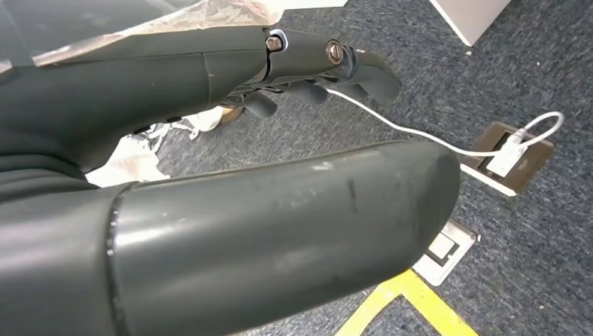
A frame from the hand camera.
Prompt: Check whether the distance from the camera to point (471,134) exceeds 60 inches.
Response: no

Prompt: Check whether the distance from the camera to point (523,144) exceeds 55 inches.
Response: no

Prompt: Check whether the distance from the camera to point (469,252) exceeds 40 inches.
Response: no

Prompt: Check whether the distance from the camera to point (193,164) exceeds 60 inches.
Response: no

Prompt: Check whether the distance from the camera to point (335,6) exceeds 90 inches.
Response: no

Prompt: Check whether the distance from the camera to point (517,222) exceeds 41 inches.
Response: no

